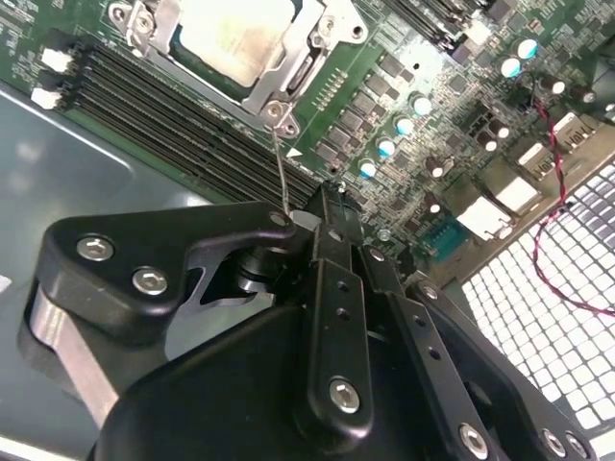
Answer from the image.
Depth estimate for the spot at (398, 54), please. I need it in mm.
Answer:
177 mm
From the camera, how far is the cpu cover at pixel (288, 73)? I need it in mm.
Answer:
178 mm
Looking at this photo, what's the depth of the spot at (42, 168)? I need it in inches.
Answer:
7.9 in
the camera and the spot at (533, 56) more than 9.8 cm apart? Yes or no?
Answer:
Yes
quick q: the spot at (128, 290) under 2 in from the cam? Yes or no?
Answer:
No
